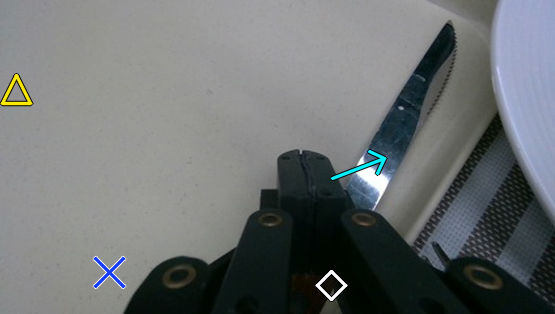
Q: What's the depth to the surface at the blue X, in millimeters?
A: 108 millimeters
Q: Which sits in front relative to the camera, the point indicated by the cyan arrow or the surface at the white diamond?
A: The surface at the white diamond
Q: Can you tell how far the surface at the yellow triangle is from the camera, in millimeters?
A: 140 millimeters
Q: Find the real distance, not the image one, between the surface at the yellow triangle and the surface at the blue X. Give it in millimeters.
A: 107 millimeters
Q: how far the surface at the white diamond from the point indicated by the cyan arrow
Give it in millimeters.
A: 56 millimeters
